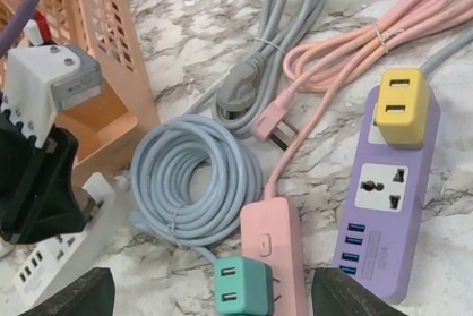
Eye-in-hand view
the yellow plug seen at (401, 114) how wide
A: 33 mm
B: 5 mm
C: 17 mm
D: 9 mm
A: 33 mm
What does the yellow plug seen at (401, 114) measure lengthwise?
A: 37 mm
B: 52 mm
B: 52 mm
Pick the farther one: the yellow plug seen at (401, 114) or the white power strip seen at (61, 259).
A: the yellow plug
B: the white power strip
B: the white power strip
